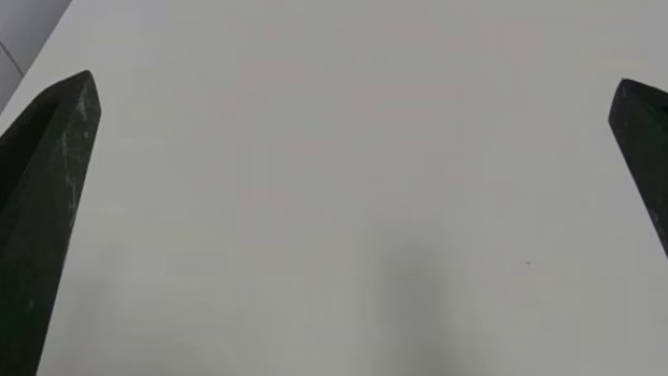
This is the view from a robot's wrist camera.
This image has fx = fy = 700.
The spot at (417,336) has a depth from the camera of 21 centimetres.
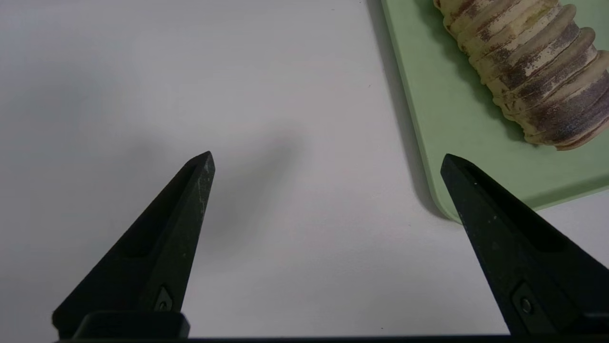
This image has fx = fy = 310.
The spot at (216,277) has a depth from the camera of 21 centimetres.
